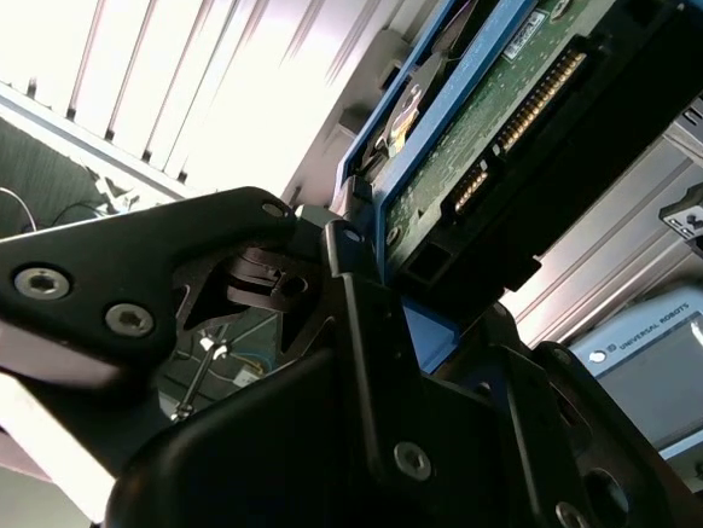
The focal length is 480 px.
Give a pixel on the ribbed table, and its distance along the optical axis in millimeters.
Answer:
(219,71), 436 millimeters

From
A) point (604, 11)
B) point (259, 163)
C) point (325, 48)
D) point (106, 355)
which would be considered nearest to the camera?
point (106, 355)

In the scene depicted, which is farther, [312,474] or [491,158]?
[491,158]

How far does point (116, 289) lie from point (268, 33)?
39.9 cm

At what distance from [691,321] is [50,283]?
58.6cm

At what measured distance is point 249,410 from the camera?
70 mm

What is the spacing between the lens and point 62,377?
67 millimetres

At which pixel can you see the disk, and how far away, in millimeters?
(495, 119), 111 millimeters

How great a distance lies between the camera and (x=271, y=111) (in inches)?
17.77

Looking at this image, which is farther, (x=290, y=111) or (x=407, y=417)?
(x=290, y=111)

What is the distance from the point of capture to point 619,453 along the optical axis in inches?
4.05

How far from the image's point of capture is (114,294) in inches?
2.87

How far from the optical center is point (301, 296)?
0.375ft

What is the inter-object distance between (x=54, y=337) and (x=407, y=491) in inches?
2.01

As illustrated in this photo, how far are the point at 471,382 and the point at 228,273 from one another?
0.060m

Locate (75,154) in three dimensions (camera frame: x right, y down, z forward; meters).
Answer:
(-0.285, -0.114, 0.494)

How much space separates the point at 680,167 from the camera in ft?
1.445

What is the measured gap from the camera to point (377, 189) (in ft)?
0.555

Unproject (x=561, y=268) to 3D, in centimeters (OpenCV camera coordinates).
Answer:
(22.7, 0.5, 51.0)
